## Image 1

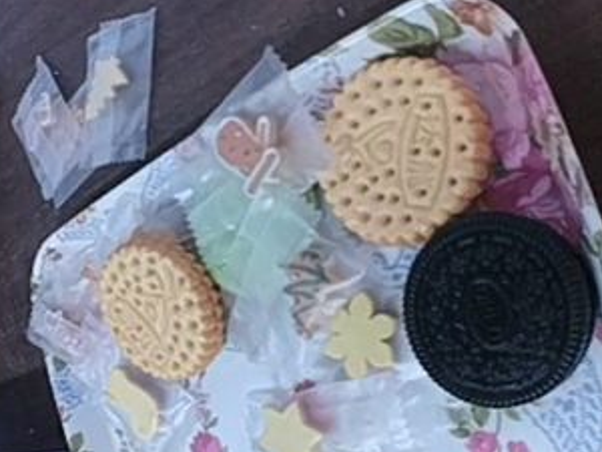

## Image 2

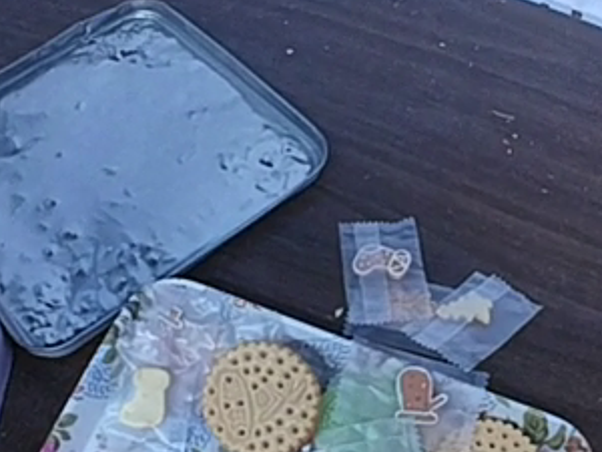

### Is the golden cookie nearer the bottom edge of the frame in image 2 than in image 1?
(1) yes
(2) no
(1)

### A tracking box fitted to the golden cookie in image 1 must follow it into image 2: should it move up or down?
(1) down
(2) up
(1)

